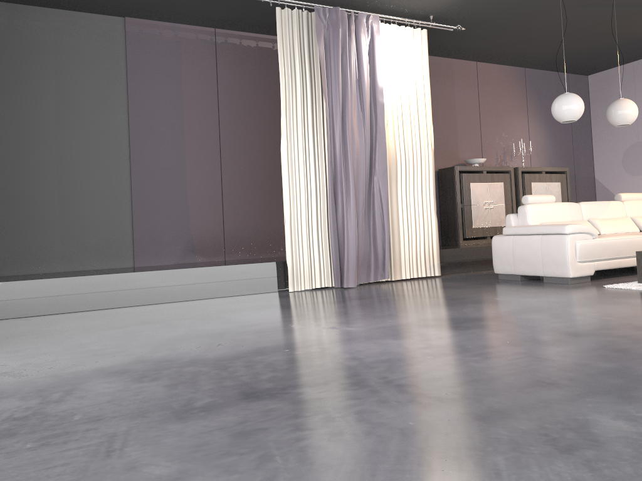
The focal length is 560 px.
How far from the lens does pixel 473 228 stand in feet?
24.7

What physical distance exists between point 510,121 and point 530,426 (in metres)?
7.63

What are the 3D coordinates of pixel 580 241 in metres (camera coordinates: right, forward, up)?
(2.32, 4.96, -0.25)

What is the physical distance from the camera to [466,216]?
7494 mm

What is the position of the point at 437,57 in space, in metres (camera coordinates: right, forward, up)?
(1.67, 7.95, 2.23)

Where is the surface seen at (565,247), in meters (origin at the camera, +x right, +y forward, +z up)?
(2.17, 4.92, -0.31)

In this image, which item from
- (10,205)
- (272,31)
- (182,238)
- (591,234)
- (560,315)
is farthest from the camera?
(272,31)

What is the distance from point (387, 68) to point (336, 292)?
2.57m

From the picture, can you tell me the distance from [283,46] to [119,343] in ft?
11.5

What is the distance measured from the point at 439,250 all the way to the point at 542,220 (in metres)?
1.17

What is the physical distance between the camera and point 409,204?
20.2 feet

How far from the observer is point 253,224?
654cm

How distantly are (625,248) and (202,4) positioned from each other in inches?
190

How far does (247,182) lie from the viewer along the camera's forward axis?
6.53 m

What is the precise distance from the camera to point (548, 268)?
509cm

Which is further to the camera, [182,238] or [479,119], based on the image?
[479,119]

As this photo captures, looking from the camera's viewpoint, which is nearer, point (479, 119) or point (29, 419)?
point (29, 419)

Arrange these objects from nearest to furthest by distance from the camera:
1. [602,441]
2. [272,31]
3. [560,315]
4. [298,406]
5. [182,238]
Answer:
[602,441], [298,406], [560,315], [182,238], [272,31]

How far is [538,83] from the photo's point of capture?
8858mm

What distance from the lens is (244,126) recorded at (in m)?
6.55

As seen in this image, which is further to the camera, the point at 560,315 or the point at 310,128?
the point at 310,128

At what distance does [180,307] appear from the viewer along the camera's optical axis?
4638 mm

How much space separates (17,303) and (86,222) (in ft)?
4.52
